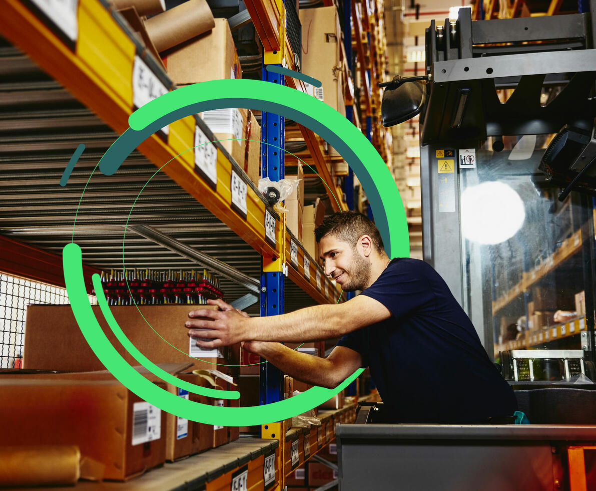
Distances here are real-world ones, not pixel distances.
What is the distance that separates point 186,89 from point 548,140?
2.60 meters

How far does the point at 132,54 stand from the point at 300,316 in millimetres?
1163

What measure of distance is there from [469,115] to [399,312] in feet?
4.45

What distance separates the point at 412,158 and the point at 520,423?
13.1m

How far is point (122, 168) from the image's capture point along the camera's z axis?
1578 mm

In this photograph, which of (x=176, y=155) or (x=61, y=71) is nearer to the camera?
(x=61, y=71)

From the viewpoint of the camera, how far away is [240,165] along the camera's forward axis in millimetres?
2121

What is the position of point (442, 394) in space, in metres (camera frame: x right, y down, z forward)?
(0.61, 0.63, 2.34)

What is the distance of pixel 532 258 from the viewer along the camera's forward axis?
127 inches

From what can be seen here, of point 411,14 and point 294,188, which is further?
point 411,14

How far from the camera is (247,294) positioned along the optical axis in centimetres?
417

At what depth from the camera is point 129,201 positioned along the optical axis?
1.85 meters

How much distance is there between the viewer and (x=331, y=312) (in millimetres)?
2100

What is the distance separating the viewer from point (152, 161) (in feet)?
4.46

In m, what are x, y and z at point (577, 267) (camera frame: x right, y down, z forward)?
(1.61, 0.13, 3.18)

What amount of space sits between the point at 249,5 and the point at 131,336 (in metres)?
1.45

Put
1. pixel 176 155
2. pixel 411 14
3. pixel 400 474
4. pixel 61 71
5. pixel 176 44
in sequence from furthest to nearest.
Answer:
pixel 411 14 → pixel 176 44 → pixel 400 474 → pixel 176 155 → pixel 61 71

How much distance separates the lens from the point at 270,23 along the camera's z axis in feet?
8.32

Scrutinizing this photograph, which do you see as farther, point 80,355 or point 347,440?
point 80,355

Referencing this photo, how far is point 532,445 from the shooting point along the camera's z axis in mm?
1544

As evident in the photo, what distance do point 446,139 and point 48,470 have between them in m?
2.72

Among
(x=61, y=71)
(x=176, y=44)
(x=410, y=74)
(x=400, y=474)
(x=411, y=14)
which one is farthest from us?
(x=410, y=74)

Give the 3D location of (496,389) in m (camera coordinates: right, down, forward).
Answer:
(0.85, 0.62, 2.38)
